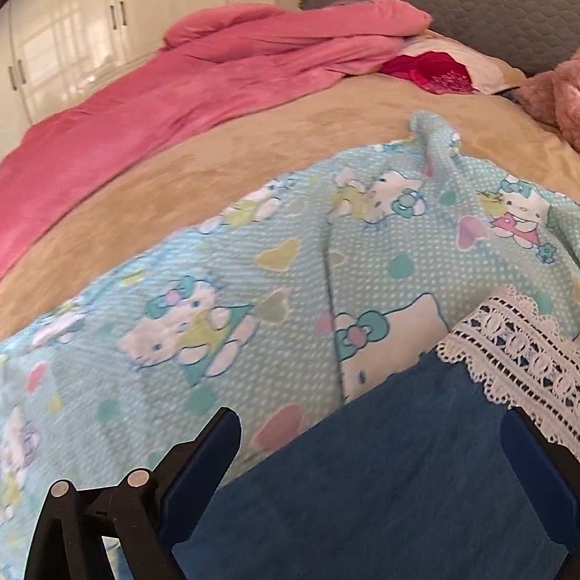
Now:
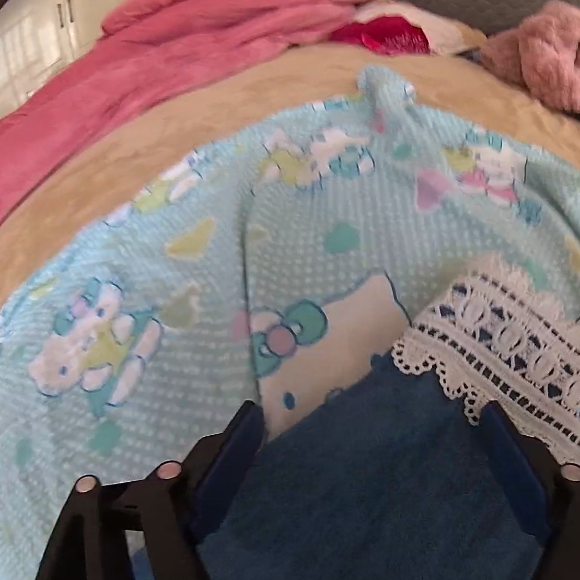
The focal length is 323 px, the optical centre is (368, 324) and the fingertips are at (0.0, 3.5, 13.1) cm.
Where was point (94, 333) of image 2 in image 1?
[189, 319]
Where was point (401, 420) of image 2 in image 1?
[440, 392]
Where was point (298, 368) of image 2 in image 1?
[369, 356]
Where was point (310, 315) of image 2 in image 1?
[377, 321]
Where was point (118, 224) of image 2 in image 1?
[209, 233]
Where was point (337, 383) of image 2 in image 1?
[396, 368]
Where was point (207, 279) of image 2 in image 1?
[294, 287]
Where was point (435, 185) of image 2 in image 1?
[472, 229]
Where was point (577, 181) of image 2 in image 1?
out of view
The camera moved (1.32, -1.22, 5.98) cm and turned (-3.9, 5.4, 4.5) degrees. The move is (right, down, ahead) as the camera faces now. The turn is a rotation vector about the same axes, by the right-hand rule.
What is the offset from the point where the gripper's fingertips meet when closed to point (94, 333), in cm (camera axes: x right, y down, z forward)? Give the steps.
Same point in image 1: (189, 319)
Lens distortion: too large to triangulate
Depth: about 14.5 cm
Right of the camera: about -16.9 cm
Down from the camera: about 0.6 cm
From the fingertips = (right, down, depth) - fingertips = (-16.9, 0.6, 14.5) - (0.0, 3.5, 13.1) = (-16.9, -2.9, 1.4) cm
Between the fingers? no
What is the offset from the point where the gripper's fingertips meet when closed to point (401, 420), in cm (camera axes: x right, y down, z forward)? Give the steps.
Same point in image 1: (440, 392)
Lens distortion: small
With the camera's turn undone = (440, 392) rotated by (3.9, -5.4, -4.5) degrees = (412, 364)
Shift in y = 364 - 420 = -56 px
Pixels from centre = 364 - 324 = 40 px
Depth = (focal length * move down - pixels from centre * move ahead) / shift = (323 * (-1.22) - 40 * 5.98) / (-56) = (-394.06 - 239.2) / (-56) = -633.26 / (-56) = 11.3 cm
Right of the camera = (x - centre x) * depth / focal length = (401 - 368) * 11.3 / 323 = 1.2 cm
Down from the camera = (y - centre y) * depth / focal length = (420 - 324) * 11.3 / 323 = 3.4 cm
From the fingertips = (right, down, depth) - fingertips = (1.2, 3.4, 11.3) - (0.0, 3.5, 13.1) = (1.2, -0.1, -1.8) cm
Between the fingers? yes
